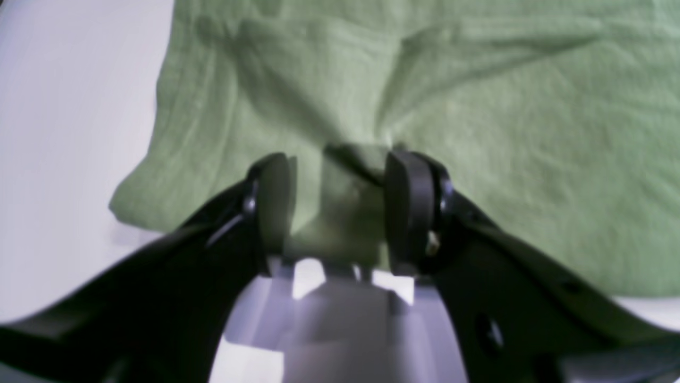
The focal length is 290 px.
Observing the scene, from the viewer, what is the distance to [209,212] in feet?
0.263

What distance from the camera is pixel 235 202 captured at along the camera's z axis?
0.084m

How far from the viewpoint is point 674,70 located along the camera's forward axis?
0.135 meters

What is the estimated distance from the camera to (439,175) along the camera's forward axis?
0.083 metres

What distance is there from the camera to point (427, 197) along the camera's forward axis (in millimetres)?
81
